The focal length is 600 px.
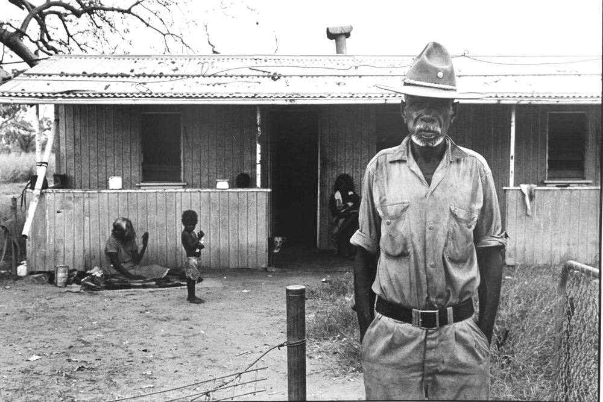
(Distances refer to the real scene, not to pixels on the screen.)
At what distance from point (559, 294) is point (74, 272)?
7420 mm

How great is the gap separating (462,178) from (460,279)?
0.42 meters

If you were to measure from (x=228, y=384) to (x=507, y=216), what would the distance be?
6101 millimetres

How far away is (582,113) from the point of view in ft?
34.1

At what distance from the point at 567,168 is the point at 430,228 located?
9.23m

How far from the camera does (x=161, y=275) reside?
8.79 m

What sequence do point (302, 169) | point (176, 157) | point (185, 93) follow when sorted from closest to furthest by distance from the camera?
point (185, 93), point (176, 157), point (302, 169)

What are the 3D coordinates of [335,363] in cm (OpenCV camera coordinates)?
(29, 140, 515)

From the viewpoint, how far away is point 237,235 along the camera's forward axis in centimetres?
945

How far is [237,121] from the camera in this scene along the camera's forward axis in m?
10.6

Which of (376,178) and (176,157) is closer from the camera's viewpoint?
(376,178)

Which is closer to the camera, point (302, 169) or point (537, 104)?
point (537, 104)

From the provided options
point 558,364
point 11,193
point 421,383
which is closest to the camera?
point 421,383

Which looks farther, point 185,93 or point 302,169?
point 302,169

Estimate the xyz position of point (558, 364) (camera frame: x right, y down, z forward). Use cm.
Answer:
(173, 110, 402)

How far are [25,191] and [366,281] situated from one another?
8.51 metres

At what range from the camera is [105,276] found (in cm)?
859

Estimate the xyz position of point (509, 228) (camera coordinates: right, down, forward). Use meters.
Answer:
(3.24, 0.43, 9.30)

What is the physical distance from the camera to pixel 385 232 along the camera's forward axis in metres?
2.48

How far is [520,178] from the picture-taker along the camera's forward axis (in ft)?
34.9

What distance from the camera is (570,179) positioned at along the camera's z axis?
1058 centimetres

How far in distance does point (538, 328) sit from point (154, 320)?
396cm

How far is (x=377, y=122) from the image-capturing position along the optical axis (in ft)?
35.9
